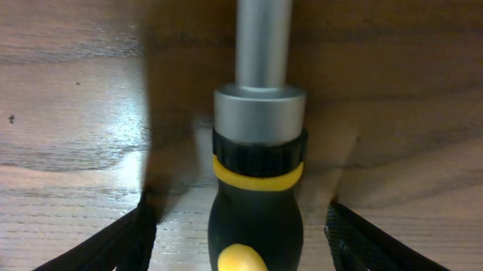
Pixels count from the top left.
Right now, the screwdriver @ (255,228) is 0.033 m from the gripper tips.
